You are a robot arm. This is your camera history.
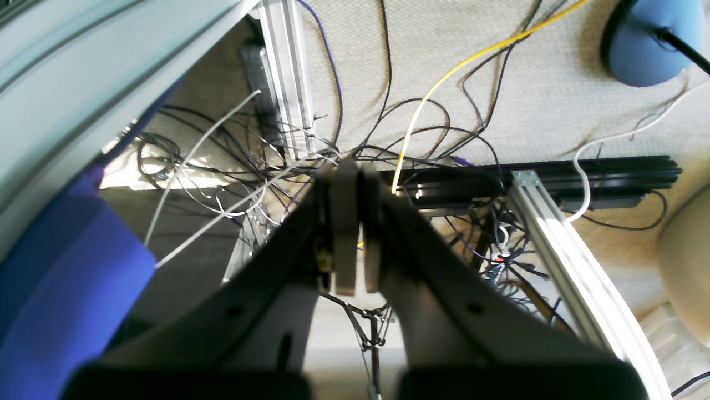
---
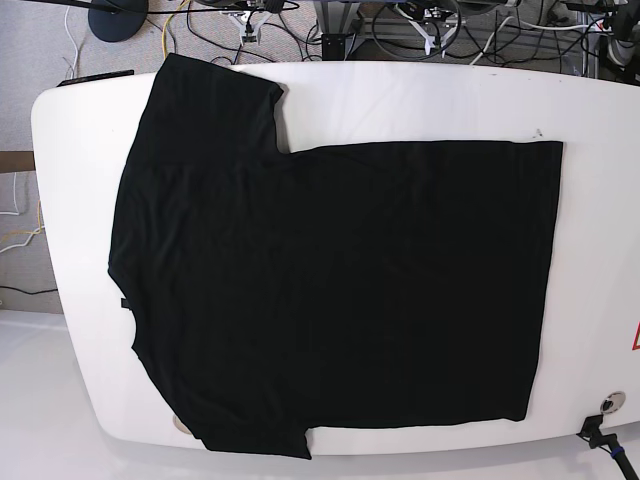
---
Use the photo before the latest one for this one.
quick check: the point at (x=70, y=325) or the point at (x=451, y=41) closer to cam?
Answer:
The point at (x=70, y=325).
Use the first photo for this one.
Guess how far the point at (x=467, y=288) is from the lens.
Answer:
6.4 cm.
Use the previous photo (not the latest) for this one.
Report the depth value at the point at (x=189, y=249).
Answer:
78.3 cm.
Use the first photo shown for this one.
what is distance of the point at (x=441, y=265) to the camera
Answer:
7.1 cm.
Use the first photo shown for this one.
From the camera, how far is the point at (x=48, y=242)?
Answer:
11.5 cm.
